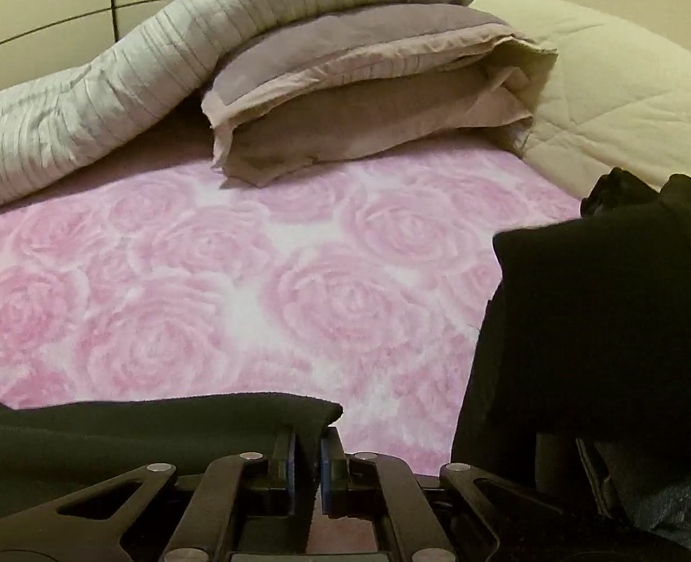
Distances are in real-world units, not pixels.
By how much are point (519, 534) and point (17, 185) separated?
1.827 ft

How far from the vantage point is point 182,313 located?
0.300 metres

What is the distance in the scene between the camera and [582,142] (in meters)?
0.543

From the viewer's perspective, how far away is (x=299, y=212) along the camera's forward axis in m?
0.416

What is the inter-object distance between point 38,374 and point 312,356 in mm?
198

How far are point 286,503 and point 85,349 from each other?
247 mm

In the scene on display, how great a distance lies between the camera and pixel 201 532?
0.184 ft

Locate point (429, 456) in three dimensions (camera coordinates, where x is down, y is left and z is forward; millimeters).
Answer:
(100, -51, 229)

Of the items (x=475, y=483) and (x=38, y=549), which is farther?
(x=475, y=483)

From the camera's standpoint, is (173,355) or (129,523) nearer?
(129,523)

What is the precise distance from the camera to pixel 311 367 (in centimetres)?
27.7

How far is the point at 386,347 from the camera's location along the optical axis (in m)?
0.298

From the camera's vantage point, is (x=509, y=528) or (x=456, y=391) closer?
(x=509, y=528)

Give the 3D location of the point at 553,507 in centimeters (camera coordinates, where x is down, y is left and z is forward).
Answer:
(4.1, -4.2, 6.6)

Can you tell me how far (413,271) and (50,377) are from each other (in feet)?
0.992

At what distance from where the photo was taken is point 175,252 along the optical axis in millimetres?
351

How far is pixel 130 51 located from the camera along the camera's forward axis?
382 millimetres
